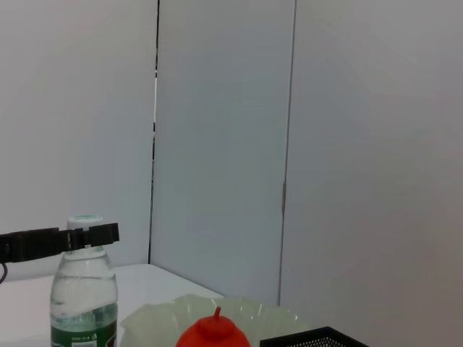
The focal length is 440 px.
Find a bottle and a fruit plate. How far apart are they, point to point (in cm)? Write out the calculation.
Bottle: pixel (84, 289), depth ≈ 39.7 cm
Fruit plate: pixel (158, 325), depth ≈ 53.1 cm
Gap across the image ≈ 8.9 cm
Depth gap = 53.1 − 39.7 = 13.4 cm
Total distance = √(gap across the image² + depth gap²) = √(8.9² + 13.4²) = 16.1 cm
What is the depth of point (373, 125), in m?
0.55
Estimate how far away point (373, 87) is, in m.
0.55
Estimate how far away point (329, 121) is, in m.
0.60
